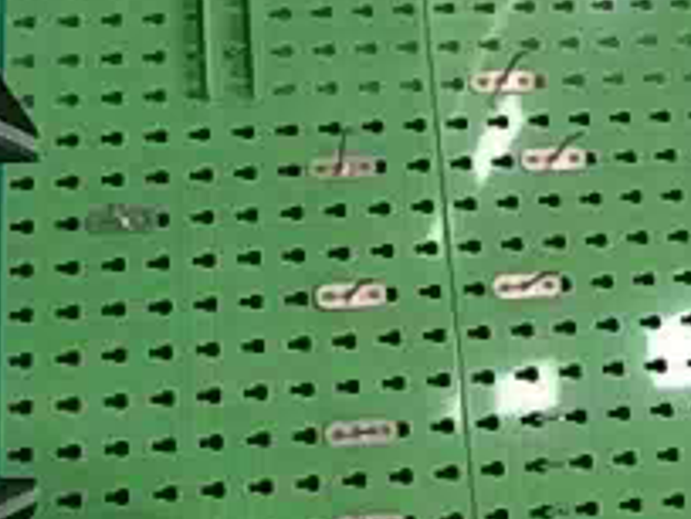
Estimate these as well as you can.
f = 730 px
Question: Compute the depth of point (276, 161) in camera coordinates. [cm]
Answer: 85

Question: How far does the camera sit from point (160, 368) in cm?
Answer: 79

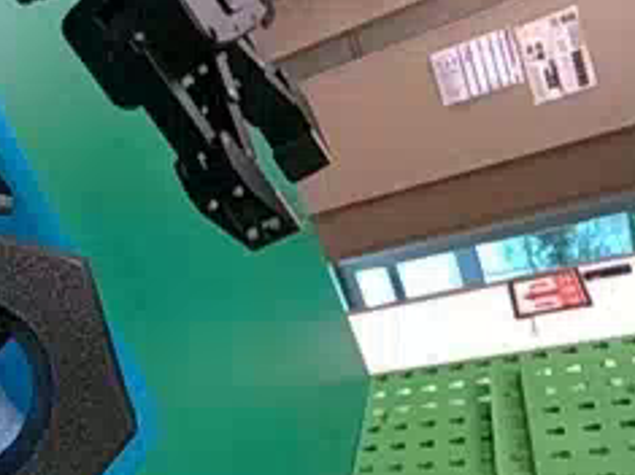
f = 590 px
Question: Compute the depth of point (420, 90) in camera coordinates. [cm]
Answer: 240

Question: How far does the camera sit from point (274, 273) in cm?
Answer: 94

